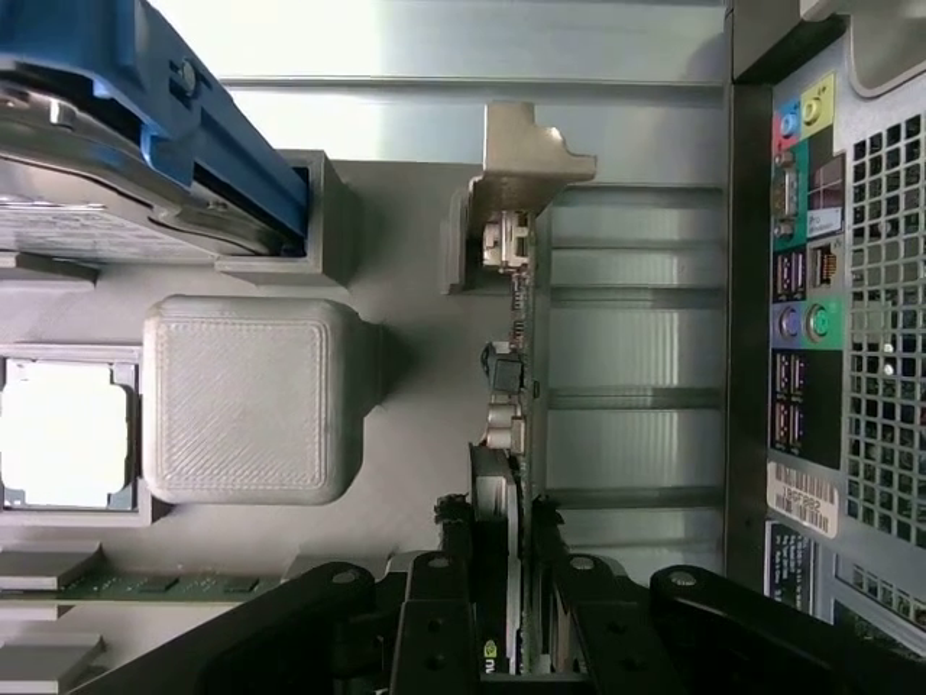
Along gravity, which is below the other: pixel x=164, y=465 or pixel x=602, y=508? Pixel x=602, y=508
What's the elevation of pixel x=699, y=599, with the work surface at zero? About 12.6 cm
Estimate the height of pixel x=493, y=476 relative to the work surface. About 7.3 cm
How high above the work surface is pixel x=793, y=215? About 3.2 cm
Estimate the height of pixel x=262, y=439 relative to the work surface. About 14.1 cm
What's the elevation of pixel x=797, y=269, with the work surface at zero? About 3.3 cm
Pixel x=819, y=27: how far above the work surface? About 5.3 cm
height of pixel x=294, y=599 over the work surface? About 12.4 cm
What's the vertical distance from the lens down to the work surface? About 21.7 cm
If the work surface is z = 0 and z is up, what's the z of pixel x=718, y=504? About 0.0 cm
